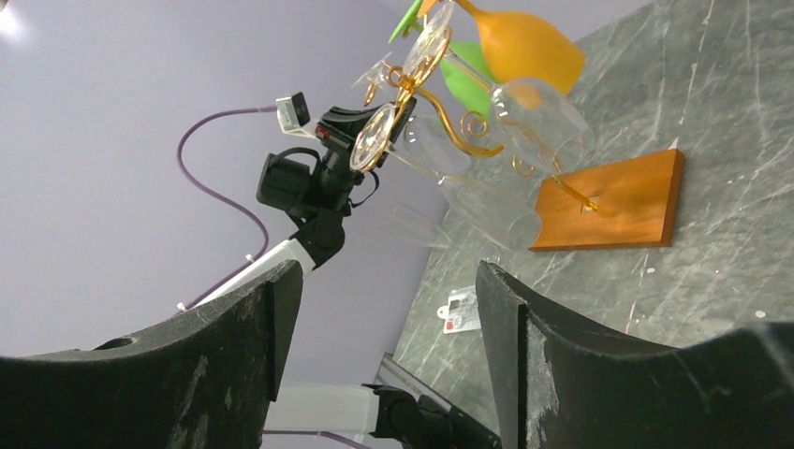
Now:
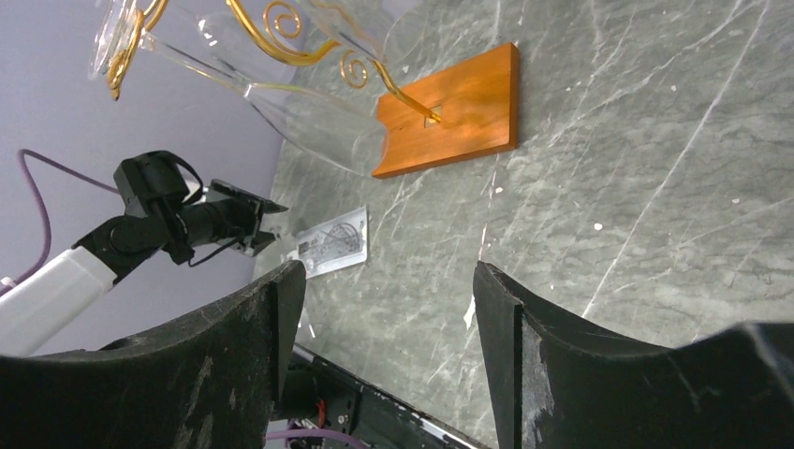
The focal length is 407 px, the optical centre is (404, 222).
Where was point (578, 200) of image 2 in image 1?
[737, 286]
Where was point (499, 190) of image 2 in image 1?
[651, 270]
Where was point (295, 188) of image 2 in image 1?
[452, 254]
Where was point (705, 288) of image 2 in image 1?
out of view
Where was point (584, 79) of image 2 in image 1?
[748, 173]
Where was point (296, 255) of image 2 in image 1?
[446, 310]
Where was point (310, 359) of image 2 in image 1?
[447, 408]
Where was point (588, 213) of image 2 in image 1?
[749, 300]
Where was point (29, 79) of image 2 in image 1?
hidden
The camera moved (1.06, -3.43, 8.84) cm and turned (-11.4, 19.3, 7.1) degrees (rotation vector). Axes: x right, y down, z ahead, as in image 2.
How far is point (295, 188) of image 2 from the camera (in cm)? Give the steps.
Match in image 1: (452, 254)
Lens distortion: small
Corrected for the turn = (452, 254) rotated by (11.4, -19.3, -7.1) degrees = (312, 174)
Shift in x = 312 - 295 = 17 px
Pixels from centre = 312 - 404 = -92 px
Depth = (focal length · move right - pixels from centre · move ahead) / shift = (407 · 1.06 - (-92) · 8.84) / 17 = (431.42 - (-813.28)) / 17 = 1244.7 / 17 = 73.2 cm
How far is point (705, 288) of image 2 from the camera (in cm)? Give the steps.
Match in image 1: out of view, so can't triangulate
Estimated depth ≈ 29.8 cm
